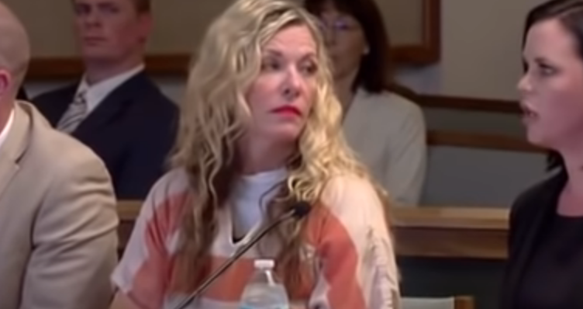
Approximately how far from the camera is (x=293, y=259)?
7113 millimetres

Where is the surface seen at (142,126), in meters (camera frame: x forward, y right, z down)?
(10.37, -0.37, -0.07)

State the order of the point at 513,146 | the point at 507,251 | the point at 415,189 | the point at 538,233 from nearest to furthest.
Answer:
1. the point at 538,233
2. the point at 507,251
3. the point at 415,189
4. the point at 513,146

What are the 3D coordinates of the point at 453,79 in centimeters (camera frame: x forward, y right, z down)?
(1648, 64, -30)

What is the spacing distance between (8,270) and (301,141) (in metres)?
0.61

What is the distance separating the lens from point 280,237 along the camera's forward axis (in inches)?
280

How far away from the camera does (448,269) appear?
8.83 metres

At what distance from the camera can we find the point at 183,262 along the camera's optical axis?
23.9 feet

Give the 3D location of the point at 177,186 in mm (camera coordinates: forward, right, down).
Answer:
(7518, -205, 58)

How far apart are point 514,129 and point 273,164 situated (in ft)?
26.3

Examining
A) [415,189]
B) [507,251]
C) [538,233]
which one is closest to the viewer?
[538,233]

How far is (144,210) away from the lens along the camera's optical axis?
24.9 ft

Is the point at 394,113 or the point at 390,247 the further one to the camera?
the point at 394,113

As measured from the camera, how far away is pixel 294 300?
23.4ft

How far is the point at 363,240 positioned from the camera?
283 inches

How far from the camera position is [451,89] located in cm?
1646

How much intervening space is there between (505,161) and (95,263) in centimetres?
664

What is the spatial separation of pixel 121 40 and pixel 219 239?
3.65 metres

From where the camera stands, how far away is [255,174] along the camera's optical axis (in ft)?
24.4

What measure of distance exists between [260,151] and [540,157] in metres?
6.49

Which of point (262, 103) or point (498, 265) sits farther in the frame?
point (498, 265)

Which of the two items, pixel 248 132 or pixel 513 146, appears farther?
pixel 513 146

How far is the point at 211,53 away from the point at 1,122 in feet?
1.83
